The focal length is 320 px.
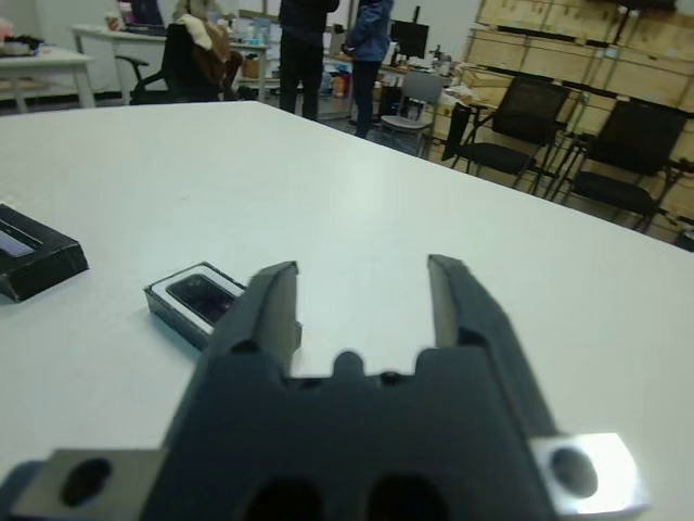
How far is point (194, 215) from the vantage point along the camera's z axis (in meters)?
0.36

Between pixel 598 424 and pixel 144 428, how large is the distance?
0.28m

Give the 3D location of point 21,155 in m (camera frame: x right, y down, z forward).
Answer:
(-0.467, -0.170, 0.428)

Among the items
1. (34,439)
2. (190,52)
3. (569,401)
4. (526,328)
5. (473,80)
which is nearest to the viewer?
(34,439)

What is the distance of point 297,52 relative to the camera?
7.049 ft

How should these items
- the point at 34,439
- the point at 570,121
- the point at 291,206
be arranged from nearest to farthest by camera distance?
1. the point at 34,439
2. the point at 291,206
3. the point at 570,121

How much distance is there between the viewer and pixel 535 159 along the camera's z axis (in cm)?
219.7

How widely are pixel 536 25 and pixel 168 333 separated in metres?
3.04

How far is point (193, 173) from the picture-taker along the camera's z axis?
454 mm

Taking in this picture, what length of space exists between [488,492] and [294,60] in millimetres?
2659

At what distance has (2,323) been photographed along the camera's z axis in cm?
20.9

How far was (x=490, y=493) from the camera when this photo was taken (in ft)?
0.14

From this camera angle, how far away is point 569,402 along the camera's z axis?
226mm

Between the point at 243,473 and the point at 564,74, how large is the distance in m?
2.95

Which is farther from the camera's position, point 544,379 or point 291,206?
point 291,206

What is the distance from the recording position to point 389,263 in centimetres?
33.7

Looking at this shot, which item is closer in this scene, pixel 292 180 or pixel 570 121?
pixel 292 180

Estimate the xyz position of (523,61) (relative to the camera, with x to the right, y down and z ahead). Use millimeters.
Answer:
(1209, -1590, 2334)

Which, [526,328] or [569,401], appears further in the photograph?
[526,328]

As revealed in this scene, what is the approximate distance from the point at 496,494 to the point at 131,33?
2.69m

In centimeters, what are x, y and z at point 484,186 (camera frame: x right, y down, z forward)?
(23.0, -16.9, 58.7)

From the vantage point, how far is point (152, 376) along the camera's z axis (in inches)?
7.75

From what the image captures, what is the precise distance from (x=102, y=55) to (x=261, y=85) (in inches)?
52.91
